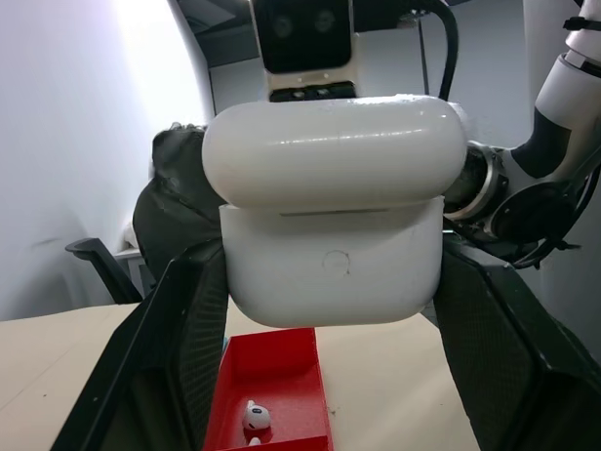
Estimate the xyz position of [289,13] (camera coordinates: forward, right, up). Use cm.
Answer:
(15.1, -0.5, 8.5)

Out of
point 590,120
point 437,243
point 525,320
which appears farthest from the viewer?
point 590,120

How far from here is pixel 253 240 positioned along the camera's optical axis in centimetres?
8.6

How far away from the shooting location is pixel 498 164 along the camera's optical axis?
29.7cm

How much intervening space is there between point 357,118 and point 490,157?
0.26 m

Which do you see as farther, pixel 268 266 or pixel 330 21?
pixel 330 21

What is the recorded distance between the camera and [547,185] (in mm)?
289

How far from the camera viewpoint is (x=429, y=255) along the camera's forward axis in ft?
0.28

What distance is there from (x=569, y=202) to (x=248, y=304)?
306 millimetres

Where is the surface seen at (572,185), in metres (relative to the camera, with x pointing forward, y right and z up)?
(0.287, 0.207, 0.030)

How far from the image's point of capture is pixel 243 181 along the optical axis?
0.07 metres

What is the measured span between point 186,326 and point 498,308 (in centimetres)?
5.4

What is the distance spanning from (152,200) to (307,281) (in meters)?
0.97

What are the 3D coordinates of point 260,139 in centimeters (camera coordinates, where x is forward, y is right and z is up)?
(7.1, -0.7, 1.6)

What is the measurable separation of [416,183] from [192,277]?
4.7 centimetres

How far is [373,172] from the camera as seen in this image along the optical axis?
0.231 feet

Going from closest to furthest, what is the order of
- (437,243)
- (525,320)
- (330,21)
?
(525,320) → (437,243) → (330,21)

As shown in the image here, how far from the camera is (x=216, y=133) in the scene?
7.4 centimetres

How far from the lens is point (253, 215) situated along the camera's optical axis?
0.273ft

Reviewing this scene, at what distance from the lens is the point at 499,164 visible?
0.974ft

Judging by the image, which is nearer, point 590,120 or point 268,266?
point 268,266

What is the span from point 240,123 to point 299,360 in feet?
1.09

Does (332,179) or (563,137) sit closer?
(332,179)
